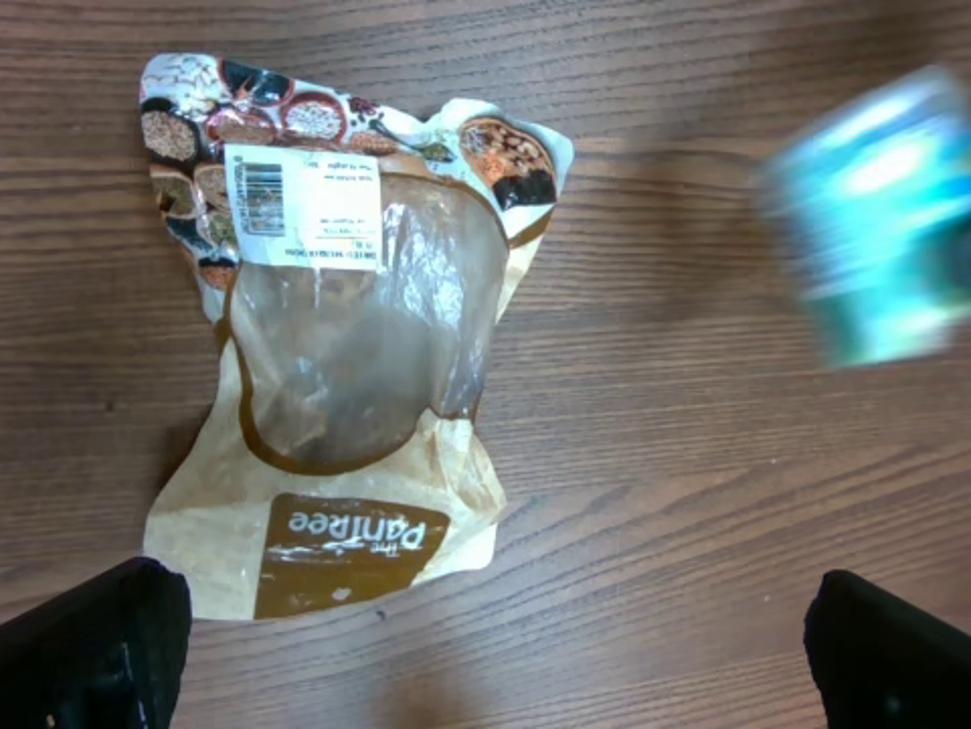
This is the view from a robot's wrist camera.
The arm's lateral step to align the jaws with the snack bag located at column 357, row 213 is 4.5 centimeters to the left.
For the fingertips to be even with the snack bag located at column 357, row 213, the arm must advance 14.8 centimeters.
